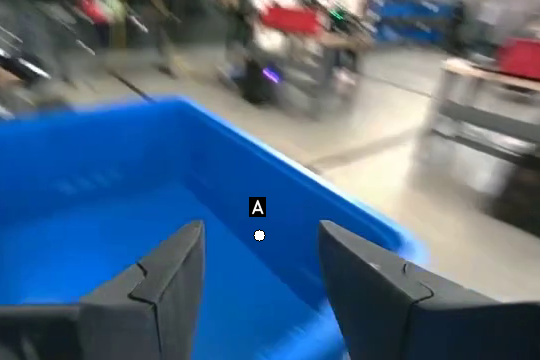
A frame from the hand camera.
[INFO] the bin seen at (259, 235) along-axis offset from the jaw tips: 38.5 cm
